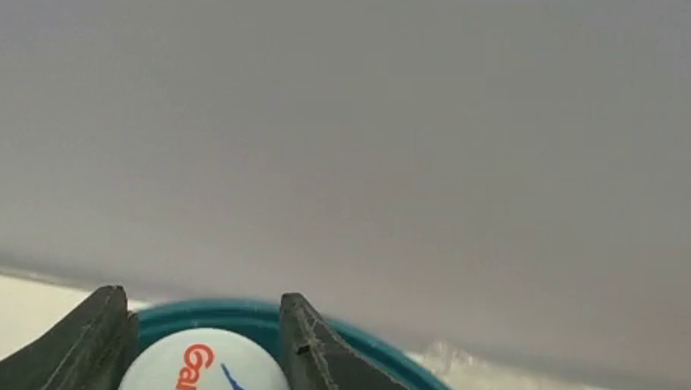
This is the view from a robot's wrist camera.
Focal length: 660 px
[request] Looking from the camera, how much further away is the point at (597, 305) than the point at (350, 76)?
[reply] 17.2cm
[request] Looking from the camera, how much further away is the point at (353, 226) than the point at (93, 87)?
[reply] 10.3cm
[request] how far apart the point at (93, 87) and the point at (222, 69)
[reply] 9.9cm
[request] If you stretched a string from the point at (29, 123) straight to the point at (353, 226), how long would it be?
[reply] 28.0cm
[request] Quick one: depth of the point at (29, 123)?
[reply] 48.8cm
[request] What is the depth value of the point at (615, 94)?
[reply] 49.5cm
